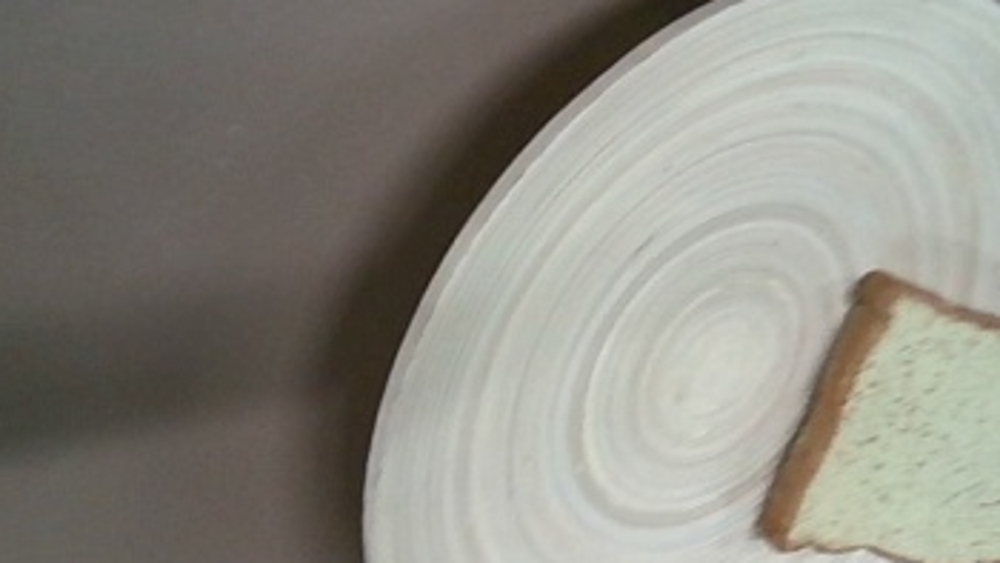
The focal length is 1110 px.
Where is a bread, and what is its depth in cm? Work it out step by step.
Position in the image: (958, 427)
Endpoints: (903, 559), (999, 317)
Span in pixels = √((999 - 903)² + (559 - 317)²) = 260 px
Physical span ≈ 10.6 cm
Depth = focal length · physical span / span in pixels = 1110 · 10.6 / 260 = 45.3 cm
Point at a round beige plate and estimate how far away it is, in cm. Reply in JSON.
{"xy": [621, 330], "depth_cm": 36.1}
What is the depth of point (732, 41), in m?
0.300
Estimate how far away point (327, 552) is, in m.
0.349
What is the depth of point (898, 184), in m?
0.395
